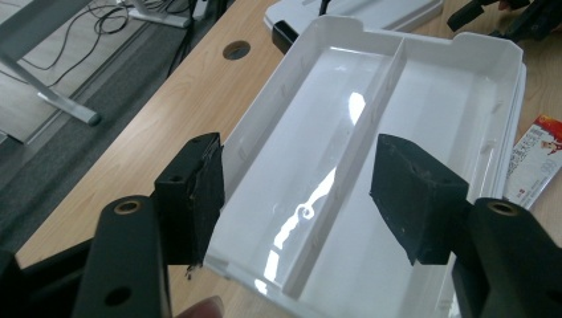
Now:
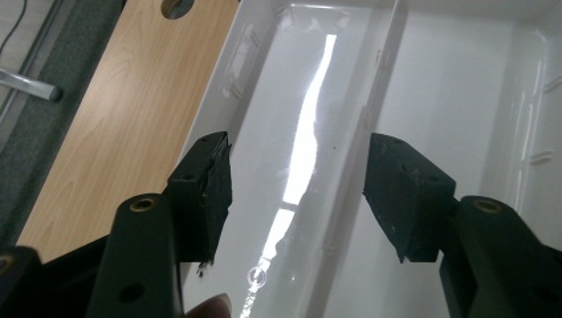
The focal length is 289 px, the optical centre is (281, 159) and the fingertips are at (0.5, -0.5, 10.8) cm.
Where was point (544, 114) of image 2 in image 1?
[490, 124]
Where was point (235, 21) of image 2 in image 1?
[290, 50]
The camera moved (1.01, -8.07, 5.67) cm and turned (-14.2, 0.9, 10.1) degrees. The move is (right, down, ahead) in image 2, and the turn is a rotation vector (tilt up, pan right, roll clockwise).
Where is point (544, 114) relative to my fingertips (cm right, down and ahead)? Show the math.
Same point in image 1: (490, 124)
Lens distortion: small
Without the rotation = (490, 124) rotated by (14.2, -0.9, -10.1) degrees = (483, 9)
Disparity in y = 9 - 114 = -105 px
Pixels from centre = 9 - 159 = -150 px
Depth = (focal length * move down - pixels from centre * move ahead) / disparity = (289 * (-8.07) - (-150) * 5.67) / (-105) = (-2332.23 - (-850.5)) / (-105) = -1481.73 / (-105) = 14.1 cm
Right of the camera ≈ 13.0 cm
Down from the camera ≈ -2.2 cm
From the fingertips = (right, down, depth) - fingertips = (13.0, -2.2, 14.1) - (0.5, -0.5, 10.8) = (12.5, -1.7, 3.3) cm
Would closing now pinch that exact spot? no
